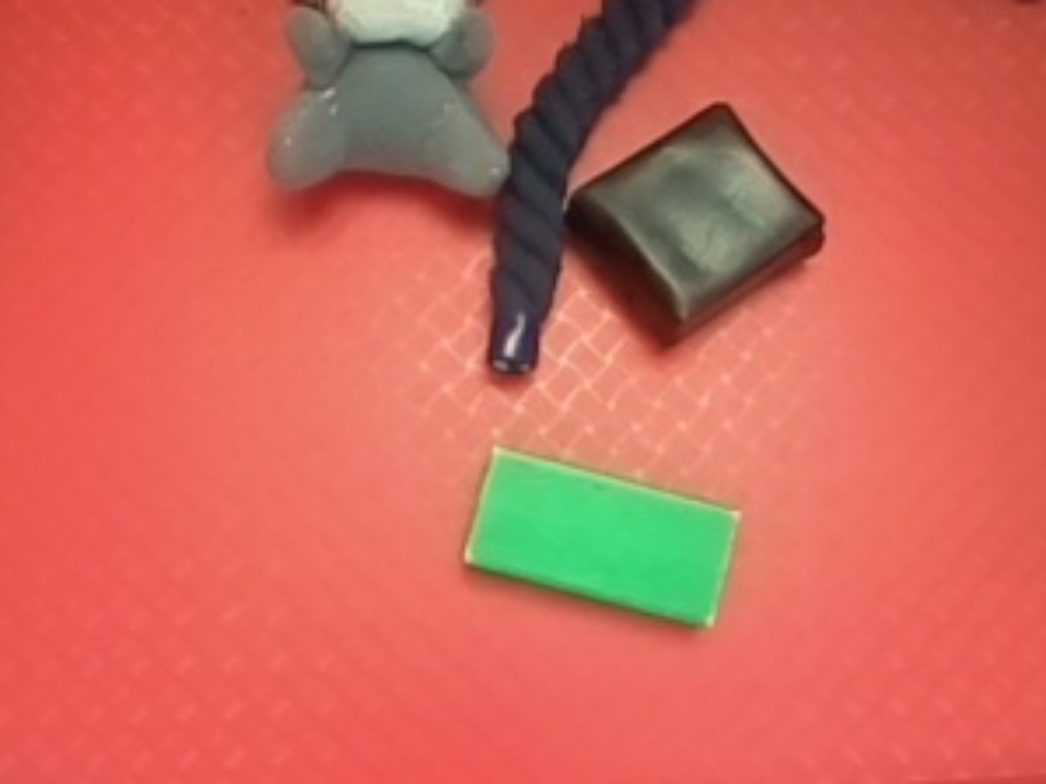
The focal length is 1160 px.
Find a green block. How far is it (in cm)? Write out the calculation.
Pixel: (603, 537)
Edge pixels: (480, 506), (730, 573)
Apparent span = √((730 - 480)² + (573 - 506)²) = 259 px
Real span ≈ 6.3 cm
Distance = focal length · real span / apparent span = 1160 · 6.3 / 259 = 28.2 cm
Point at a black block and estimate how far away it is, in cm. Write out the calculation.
Pixel: (690, 218)
Edge pixels: (647, 144), (742, 291)
Apparent span = √((742 - 647)² + (291 - 144)²) = 175 px
Real span ≈ 4.2 cm
Distance = focal length · real span / apparent span = 1160 · 4.2 / 175 = 27.8 cm
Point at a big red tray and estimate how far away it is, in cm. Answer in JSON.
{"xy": [162, 694], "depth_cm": 28.2}
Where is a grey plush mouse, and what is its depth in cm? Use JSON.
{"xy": [386, 68], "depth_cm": 26.8}
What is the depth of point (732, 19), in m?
0.30
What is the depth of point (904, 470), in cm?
29.0
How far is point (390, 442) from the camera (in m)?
0.29
